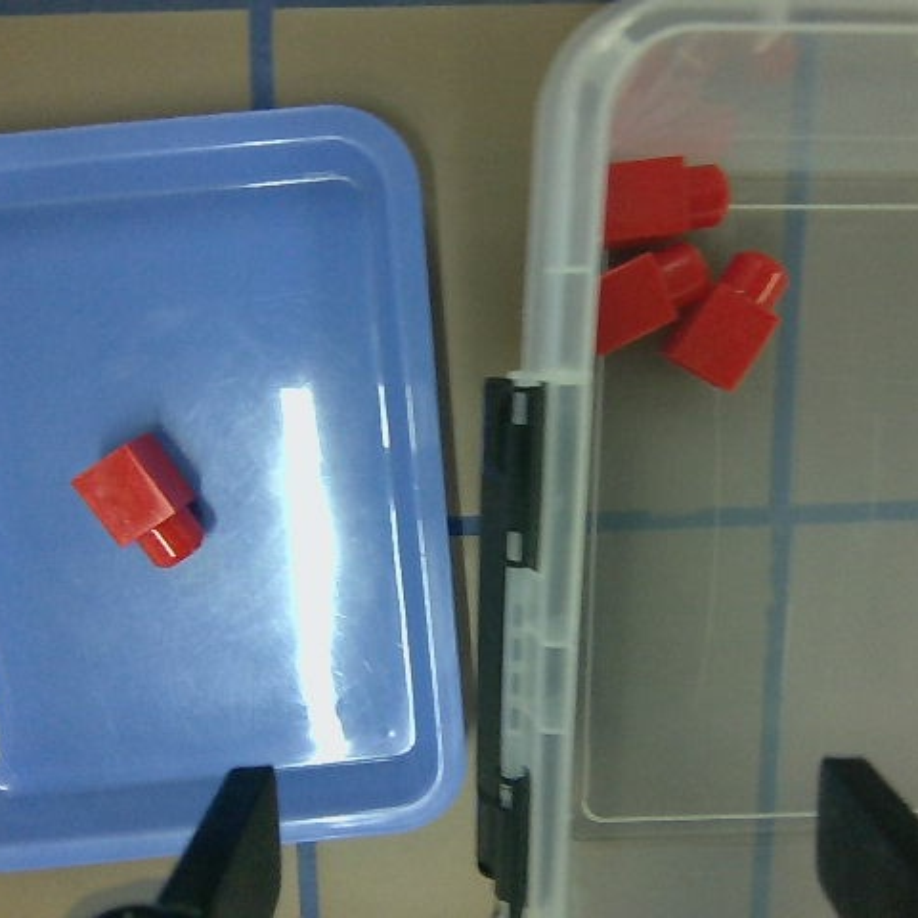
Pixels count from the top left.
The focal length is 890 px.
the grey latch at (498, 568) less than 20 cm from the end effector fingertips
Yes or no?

Yes.

